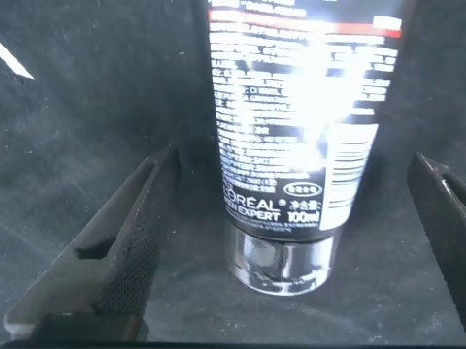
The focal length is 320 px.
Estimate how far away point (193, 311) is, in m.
0.21
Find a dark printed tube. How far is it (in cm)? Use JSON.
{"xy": [304, 52], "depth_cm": 9.3}
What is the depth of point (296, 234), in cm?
10.9
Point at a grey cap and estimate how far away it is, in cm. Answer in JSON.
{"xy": [282, 268], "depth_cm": 11.5}
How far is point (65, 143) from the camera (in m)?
0.12
